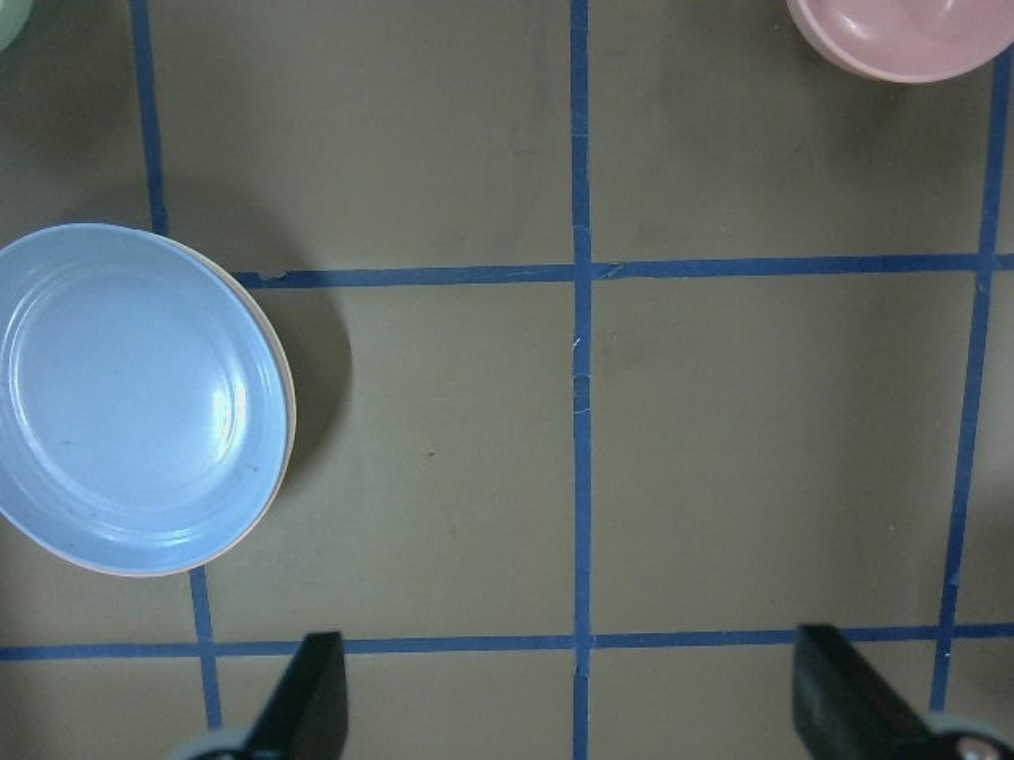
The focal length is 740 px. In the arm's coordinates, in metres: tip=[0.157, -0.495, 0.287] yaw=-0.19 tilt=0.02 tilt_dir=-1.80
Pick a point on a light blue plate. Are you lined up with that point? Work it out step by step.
Light blue plate: pixel (146, 388)
Going straight down, the gripper lands at: (531, 411)
Gap right in the image: about -0.229 m
Gap up in the image: about 0.021 m
Image right, in the arm's axes = (cos(yaw), sin(yaw)) = (cos(-0.19), sin(-0.19)) = (0.982, -0.189)
Image up, in the arm's axes = (-sin(yaw), cos(yaw)) = (0.189, 0.982)
Move = gap right * image right + gap up * image up = -0.229 * (0.982, -0.189) + 0.021 * (0.189, 0.982) = (-0.221, 0.064) m
Goal = tip + move = (0.157, -0.495) + (-0.221, 0.064) = (-0.064, -0.431) m
Distance to move = sqrt((-0.221)^2 + 0.064^2) = 0.230 m
Lined up (within 0.02 m)? 0.230 >= 0.02, so no
